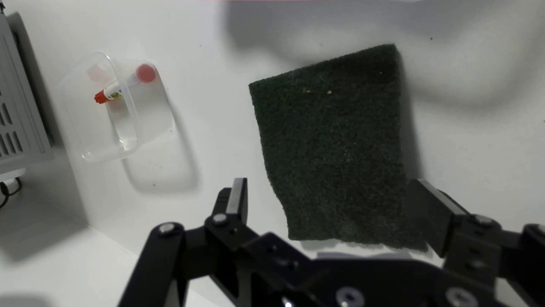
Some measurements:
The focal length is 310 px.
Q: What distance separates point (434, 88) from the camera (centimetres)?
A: 19.5 centimetres.
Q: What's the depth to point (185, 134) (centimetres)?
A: 35.3 centimetres.
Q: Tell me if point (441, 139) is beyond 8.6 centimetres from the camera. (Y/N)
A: Y.
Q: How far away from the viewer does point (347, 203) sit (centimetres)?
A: 24.0 centimetres.
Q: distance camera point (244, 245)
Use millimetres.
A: 94 millimetres.
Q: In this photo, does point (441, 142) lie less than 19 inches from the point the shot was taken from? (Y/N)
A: Y.
